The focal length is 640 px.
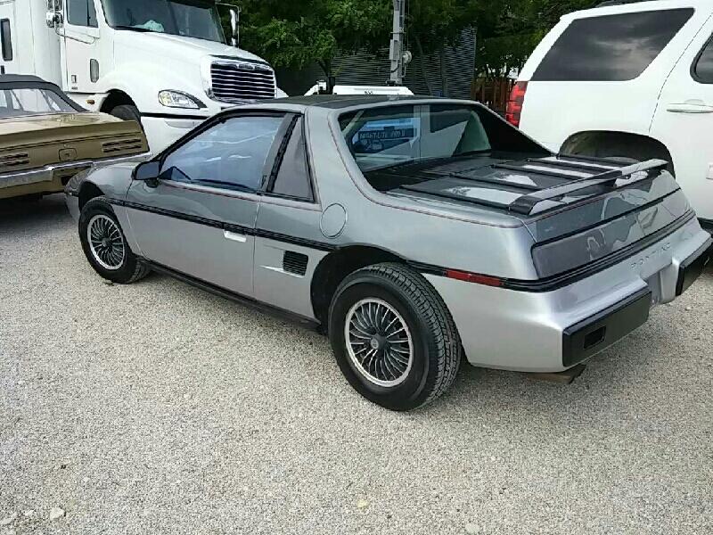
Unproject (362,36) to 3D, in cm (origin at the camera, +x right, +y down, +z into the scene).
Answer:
(12, -479, 1326)

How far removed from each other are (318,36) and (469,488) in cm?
1149

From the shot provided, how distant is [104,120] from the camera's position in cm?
723

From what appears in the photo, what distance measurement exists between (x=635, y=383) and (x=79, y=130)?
597 centimetres

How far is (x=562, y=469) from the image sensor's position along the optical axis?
273 centimetres

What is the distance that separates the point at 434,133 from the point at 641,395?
187cm

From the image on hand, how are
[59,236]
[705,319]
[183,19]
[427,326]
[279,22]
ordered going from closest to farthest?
[427,326] → [705,319] → [59,236] → [183,19] → [279,22]

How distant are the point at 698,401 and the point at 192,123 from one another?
683cm

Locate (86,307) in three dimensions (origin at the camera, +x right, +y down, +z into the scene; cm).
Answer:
(-192, 28, 456)

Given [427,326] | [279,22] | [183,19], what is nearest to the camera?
[427,326]

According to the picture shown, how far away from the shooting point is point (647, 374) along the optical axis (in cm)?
353

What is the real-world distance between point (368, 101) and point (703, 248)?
2032 millimetres

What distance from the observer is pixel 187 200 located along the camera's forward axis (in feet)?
13.2

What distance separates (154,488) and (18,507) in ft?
1.70

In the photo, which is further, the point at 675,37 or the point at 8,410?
the point at 675,37

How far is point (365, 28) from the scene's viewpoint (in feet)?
41.4

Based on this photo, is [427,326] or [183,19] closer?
[427,326]

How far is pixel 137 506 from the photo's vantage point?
8.27 feet

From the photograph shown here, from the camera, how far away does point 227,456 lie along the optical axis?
2836 millimetres

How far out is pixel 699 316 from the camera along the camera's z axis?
4.33 metres

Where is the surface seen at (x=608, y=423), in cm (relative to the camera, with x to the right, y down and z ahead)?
(121, 75, 307)

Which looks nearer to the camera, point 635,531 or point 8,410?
point 635,531

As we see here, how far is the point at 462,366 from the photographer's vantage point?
3.66 meters
